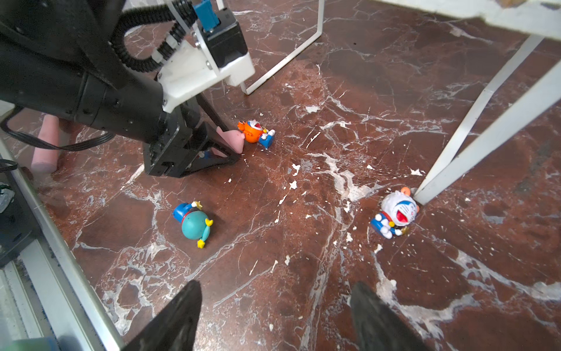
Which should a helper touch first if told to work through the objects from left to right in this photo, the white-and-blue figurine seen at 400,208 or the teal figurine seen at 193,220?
the teal figurine
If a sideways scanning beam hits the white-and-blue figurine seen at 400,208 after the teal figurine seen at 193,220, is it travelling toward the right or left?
right
